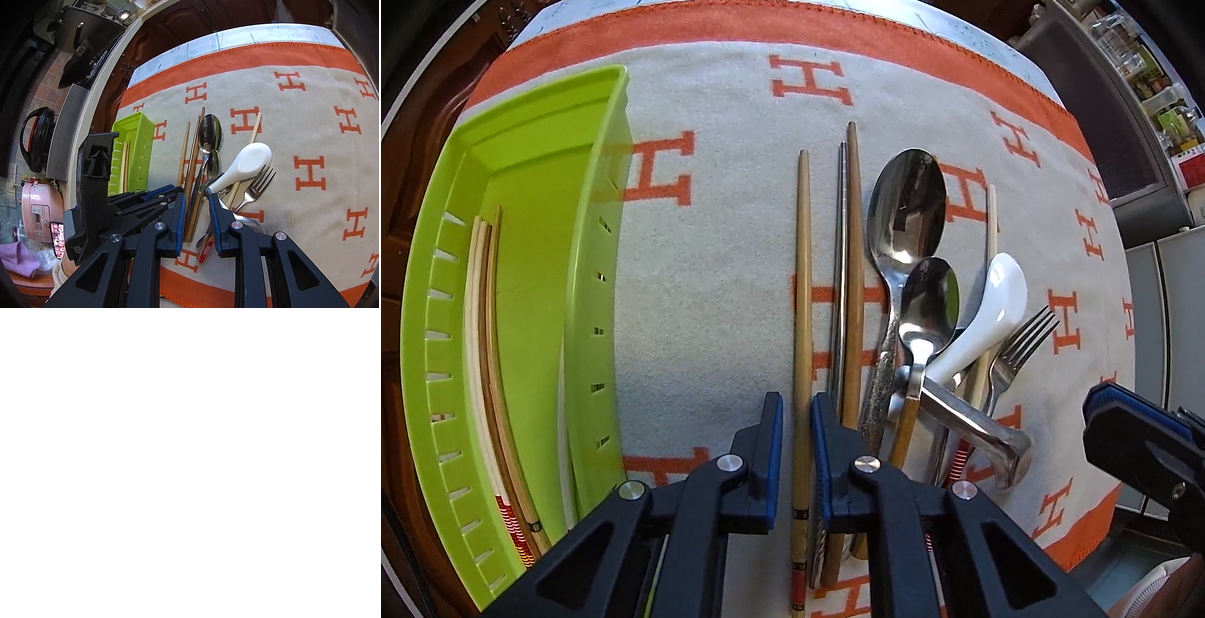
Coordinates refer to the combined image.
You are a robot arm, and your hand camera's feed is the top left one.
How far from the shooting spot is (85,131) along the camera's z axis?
0.371 metres

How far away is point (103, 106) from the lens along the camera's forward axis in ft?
1.429

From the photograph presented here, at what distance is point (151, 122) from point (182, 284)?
323 mm

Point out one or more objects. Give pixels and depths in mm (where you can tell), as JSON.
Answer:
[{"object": "pink cooker", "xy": [40, 208]}, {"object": "black pot", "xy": [35, 140]}, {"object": "white spoon", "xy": [249, 161], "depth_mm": 173}]

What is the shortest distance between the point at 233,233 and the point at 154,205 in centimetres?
10.8

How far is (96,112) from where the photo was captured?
41.3 centimetres

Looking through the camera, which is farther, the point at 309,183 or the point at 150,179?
the point at 150,179

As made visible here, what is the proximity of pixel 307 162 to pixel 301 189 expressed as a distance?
0.112 ft

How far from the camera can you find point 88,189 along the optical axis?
9.4 centimetres

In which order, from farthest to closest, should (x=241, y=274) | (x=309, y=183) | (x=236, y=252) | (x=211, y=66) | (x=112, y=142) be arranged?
1. (x=211, y=66)
2. (x=309, y=183)
3. (x=112, y=142)
4. (x=236, y=252)
5. (x=241, y=274)

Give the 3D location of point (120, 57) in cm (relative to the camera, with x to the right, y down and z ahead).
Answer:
(-33.2, -46.2, 45.0)

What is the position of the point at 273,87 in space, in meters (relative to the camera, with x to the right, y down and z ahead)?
(0.122, -0.118, 0.184)

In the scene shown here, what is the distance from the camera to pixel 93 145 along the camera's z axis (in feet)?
0.325

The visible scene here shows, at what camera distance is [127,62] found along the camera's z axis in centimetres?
49.5

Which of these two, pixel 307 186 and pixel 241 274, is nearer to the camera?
pixel 241 274

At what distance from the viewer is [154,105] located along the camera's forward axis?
30.8 cm

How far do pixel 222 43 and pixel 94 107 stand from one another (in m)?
0.447

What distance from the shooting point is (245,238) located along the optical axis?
66 millimetres
